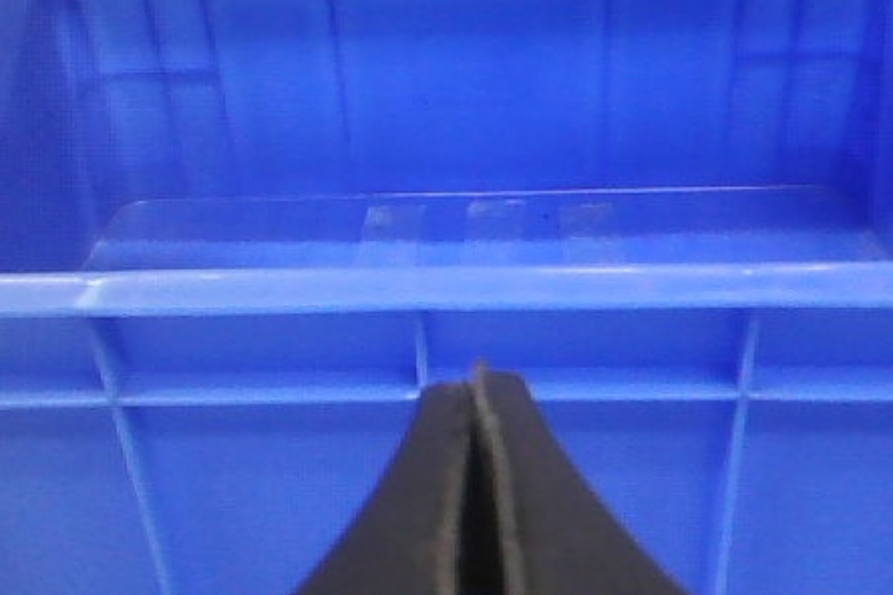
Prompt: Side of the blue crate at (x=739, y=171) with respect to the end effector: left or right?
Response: Right

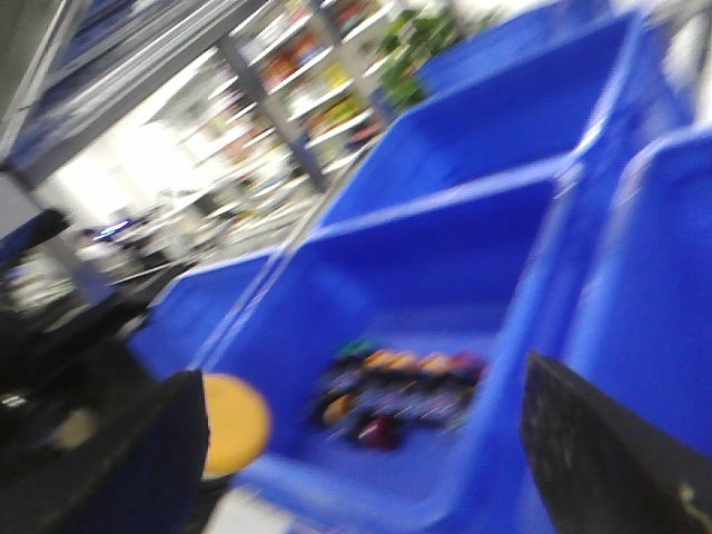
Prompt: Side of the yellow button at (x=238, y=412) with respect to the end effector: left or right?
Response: Left

